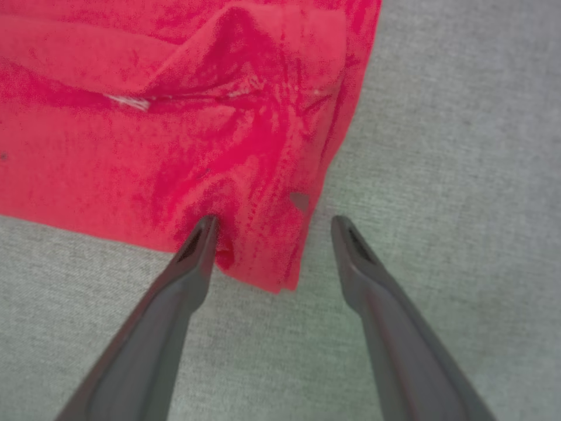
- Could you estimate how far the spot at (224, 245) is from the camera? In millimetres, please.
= 107
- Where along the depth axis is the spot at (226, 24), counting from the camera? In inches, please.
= 3.4
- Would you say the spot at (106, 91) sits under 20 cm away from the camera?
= Yes
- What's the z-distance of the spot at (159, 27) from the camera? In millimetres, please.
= 102
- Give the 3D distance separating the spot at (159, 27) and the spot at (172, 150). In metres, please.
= 0.046
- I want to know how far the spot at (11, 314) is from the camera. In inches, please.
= 4.6
